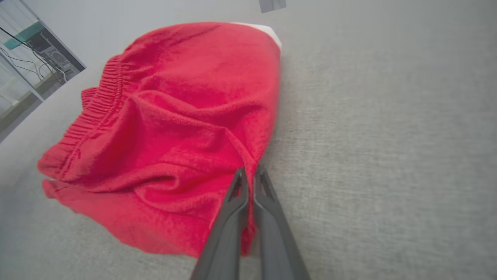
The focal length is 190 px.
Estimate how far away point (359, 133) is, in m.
0.110
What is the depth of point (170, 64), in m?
0.149
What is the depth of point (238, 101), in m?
0.117
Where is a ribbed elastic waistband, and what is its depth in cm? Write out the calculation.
Pixel: (93, 110)
Edge pixels: (51, 176), (122, 72)
Size in pixels = sqrt((122 - 51)^2 + (176 - 72)^2) = 126 px
Physical size: about 10.1 cm
Distance = focal length * physical size / size in pixels = 190 * 10.1 / 126 = 15.2 cm
